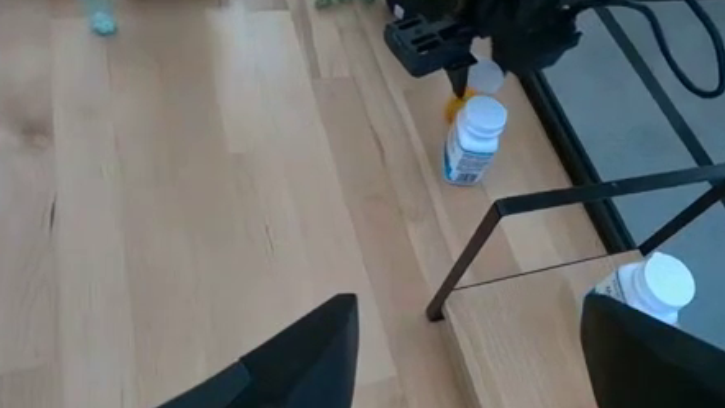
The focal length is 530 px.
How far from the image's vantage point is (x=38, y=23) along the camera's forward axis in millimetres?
560

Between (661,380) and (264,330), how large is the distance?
38.1 centimetres

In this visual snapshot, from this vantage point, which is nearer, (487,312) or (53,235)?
(487,312)

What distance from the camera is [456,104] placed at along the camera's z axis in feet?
1.822

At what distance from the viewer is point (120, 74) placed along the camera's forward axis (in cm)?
54.1

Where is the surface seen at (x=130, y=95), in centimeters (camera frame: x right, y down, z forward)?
(-21.8, -10.2, 53.0)

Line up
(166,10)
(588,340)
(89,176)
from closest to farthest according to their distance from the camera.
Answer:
(588,340), (89,176), (166,10)

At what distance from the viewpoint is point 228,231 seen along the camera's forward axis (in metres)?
0.467

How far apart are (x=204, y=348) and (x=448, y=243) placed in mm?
228

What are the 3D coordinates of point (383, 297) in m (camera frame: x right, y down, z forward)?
(0.019, 0.081, 0.452)

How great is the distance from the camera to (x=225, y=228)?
468mm

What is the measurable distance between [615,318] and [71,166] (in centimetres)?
49.2

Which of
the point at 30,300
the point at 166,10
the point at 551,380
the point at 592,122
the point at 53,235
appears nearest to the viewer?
the point at 551,380

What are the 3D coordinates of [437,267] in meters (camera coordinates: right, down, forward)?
(0.069, 0.058, 0.474)

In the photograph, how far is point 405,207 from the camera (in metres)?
0.504

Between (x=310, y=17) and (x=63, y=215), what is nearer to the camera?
(x=63, y=215)

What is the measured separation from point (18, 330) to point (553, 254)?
447 mm

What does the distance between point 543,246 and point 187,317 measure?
325mm

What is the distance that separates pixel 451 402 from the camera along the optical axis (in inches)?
16.17

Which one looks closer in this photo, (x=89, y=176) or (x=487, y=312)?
(x=487, y=312)

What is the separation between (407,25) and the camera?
45.5cm

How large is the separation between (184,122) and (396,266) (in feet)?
0.797

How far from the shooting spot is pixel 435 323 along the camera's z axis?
1.461 feet
